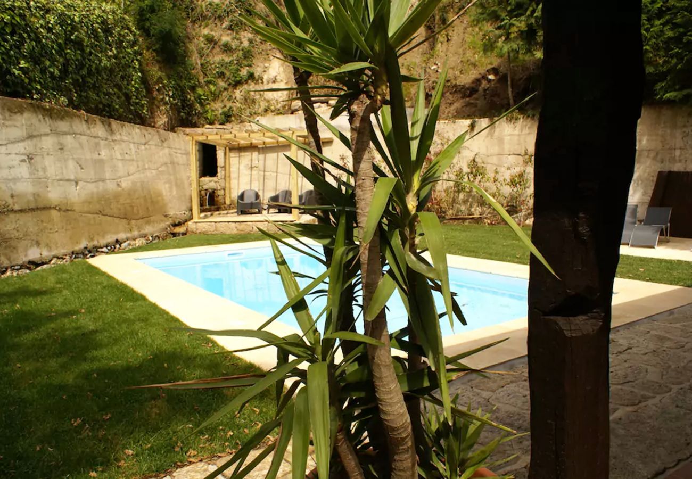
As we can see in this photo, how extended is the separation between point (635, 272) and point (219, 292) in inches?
253

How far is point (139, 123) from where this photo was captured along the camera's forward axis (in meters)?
12.0

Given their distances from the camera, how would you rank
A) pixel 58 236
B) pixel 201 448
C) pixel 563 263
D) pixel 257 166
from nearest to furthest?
pixel 563 263 < pixel 201 448 < pixel 58 236 < pixel 257 166

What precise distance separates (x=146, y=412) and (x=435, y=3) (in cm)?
278

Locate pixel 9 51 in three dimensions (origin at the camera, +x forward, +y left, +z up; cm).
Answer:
(752, 540, 302)

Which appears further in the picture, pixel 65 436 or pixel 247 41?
pixel 247 41

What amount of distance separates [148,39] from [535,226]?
15224 millimetres

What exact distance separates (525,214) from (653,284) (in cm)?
654

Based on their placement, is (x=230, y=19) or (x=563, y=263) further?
(x=230, y=19)

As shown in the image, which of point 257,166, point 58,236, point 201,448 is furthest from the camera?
point 257,166

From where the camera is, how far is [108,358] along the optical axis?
378 cm

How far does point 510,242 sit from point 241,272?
549 centimetres

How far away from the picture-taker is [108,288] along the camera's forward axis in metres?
6.27

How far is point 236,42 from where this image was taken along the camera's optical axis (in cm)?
1812

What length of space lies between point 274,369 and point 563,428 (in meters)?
0.84

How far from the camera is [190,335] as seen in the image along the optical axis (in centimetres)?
437

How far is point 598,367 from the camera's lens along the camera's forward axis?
1.32 meters

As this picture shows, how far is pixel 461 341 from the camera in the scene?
413 cm

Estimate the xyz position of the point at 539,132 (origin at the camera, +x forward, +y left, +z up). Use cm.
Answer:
(130, -54, 30)

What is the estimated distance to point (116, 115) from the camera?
10766 millimetres

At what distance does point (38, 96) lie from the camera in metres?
8.24

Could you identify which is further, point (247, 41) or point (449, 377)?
point (247, 41)

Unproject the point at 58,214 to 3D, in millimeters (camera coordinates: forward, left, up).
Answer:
(8484, 5202, 458)
